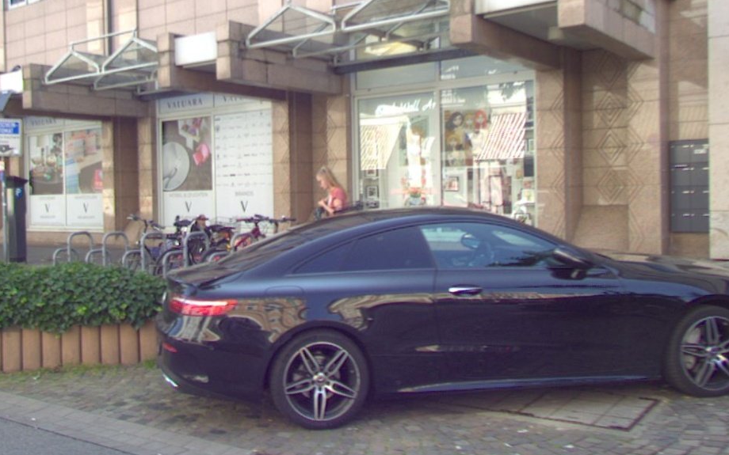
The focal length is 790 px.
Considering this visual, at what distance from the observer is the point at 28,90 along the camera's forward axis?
49.6ft

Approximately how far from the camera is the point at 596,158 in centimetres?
1345

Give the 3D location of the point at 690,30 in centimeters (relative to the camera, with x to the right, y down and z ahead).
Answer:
(470, -284, 1248)

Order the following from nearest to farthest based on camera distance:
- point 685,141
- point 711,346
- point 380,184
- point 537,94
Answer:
point 711,346 < point 685,141 < point 537,94 < point 380,184

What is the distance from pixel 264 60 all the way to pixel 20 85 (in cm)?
598

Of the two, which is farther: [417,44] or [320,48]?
[320,48]

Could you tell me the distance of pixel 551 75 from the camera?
511 inches

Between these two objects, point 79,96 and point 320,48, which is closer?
point 320,48

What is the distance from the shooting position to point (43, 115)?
1689 centimetres

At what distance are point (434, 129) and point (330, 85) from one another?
6.84 ft

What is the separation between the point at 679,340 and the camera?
6149mm

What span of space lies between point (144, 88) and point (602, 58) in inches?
387

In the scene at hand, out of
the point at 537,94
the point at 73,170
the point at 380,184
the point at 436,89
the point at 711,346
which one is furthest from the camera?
the point at 73,170

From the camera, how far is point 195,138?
17379mm

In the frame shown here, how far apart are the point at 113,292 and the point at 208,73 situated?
727cm

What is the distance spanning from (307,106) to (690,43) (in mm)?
7002

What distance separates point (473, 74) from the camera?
1449 centimetres

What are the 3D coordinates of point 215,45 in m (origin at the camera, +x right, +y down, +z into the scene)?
(-2.42, -2.88, 12.57)

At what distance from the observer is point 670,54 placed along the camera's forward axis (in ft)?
41.3

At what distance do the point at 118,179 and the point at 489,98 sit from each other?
30.4 feet

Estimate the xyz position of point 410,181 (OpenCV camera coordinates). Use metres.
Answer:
(0.82, -0.85, 15.20)

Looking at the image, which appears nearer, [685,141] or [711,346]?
[711,346]

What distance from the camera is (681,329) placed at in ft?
19.8
